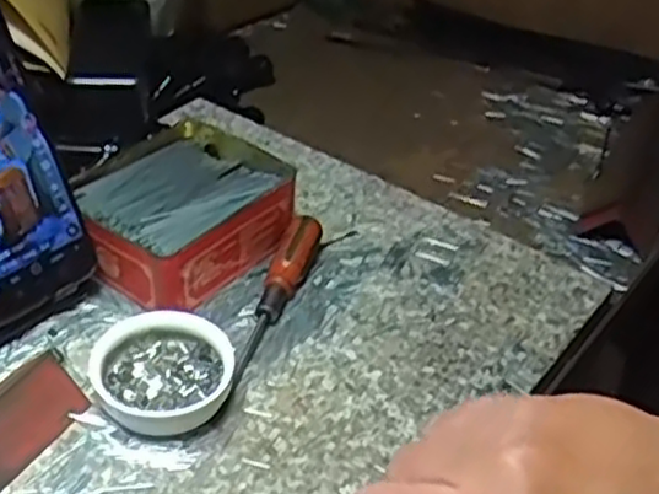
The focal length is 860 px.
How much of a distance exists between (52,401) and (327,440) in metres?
0.143

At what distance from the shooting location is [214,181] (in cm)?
56.3

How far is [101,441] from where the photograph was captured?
1.392 ft

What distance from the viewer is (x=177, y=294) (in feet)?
1.612

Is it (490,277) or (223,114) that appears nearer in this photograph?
(490,277)

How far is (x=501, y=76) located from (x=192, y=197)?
16.67 inches

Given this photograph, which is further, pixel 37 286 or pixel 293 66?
pixel 293 66

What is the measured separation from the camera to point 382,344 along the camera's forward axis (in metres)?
0.496

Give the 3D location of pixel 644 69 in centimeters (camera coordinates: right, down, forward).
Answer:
(27.9, -15.6, 79.9)

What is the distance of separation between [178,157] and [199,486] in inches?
9.35

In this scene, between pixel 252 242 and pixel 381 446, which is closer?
pixel 381 446

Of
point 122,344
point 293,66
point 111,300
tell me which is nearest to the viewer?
point 122,344

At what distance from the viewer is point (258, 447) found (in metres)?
0.429

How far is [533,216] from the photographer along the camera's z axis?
25.73 inches

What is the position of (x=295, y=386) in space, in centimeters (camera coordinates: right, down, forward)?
(-1.9, 7.6, 46.7)

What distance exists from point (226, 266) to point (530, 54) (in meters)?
0.460

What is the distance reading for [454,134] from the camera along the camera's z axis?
2.423ft

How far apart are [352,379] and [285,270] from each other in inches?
3.12

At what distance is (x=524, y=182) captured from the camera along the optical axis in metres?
0.686

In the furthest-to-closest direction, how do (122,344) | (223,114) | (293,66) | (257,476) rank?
1. (293,66)
2. (223,114)
3. (122,344)
4. (257,476)

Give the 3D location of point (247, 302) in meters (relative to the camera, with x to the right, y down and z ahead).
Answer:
(-0.049, 0.034, 0.514)

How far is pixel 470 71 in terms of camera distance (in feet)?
2.800

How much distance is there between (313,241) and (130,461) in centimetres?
18.4
